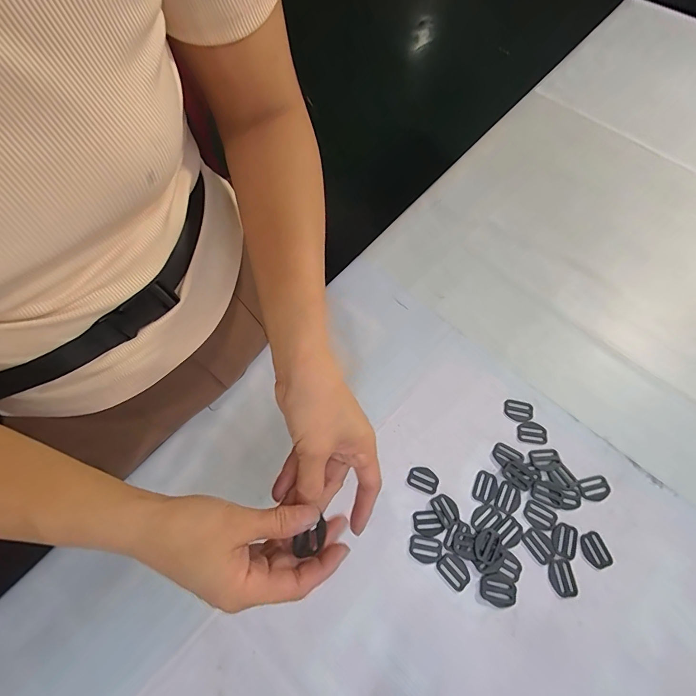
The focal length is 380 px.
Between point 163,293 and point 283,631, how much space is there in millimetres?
319

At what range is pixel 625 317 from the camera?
1.656 ft

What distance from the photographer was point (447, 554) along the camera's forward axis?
1.256 feet

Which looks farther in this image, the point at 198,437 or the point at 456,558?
the point at 198,437

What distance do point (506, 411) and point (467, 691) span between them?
268mm

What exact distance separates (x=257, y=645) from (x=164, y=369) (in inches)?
10.54

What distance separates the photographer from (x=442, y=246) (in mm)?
551

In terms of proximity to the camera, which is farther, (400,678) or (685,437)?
(685,437)

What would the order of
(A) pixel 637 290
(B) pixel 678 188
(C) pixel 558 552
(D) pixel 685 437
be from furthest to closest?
1. (B) pixel 678 188
2. (A) pixel 637 290
3. (D) pixel 685 437
4. (C) pixel 558 552

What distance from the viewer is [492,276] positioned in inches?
20.60

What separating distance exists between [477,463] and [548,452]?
0.081m

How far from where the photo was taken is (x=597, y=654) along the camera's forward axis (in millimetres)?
349

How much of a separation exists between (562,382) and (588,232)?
0.297 m

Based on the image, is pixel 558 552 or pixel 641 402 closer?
pixel 558 552

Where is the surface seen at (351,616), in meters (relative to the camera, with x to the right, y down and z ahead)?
(0.003, 0.255, 0.360)

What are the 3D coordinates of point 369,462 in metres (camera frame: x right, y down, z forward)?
(0.016, 0.085, 0.282)

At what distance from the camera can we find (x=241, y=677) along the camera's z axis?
1.129 ft

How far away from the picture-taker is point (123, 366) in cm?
30.2

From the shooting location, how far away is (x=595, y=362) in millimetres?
470

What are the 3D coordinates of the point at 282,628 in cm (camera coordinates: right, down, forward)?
(-6.1, 25.9, 34.9)

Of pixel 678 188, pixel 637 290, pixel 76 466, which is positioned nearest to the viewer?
pixel 76 466

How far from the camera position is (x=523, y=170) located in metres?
0.670

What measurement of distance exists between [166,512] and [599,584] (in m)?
0.405
